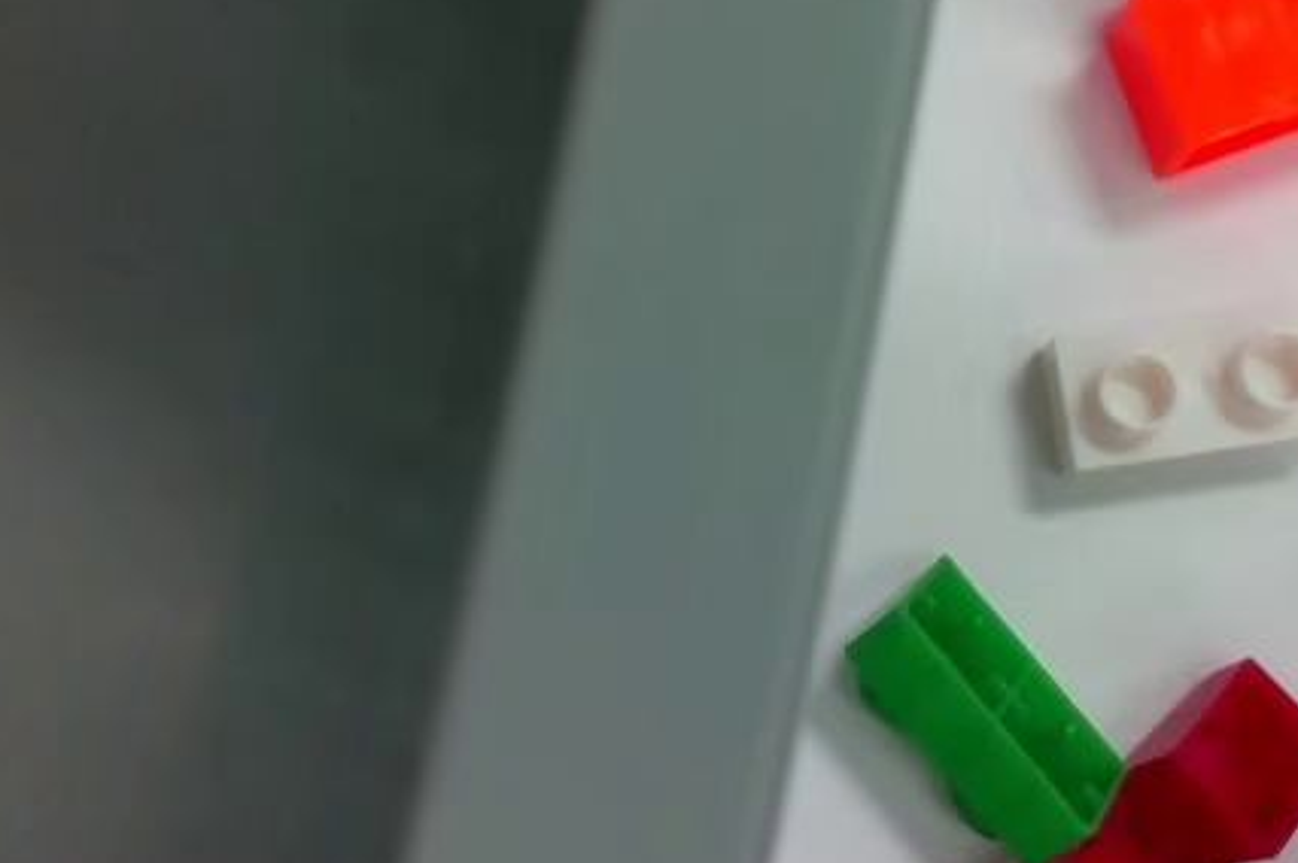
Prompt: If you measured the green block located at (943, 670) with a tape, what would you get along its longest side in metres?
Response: 0.032 m.

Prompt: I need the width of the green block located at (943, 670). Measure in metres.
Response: 0.016 m.

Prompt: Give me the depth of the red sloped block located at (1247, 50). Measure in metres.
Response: 0.208 m.

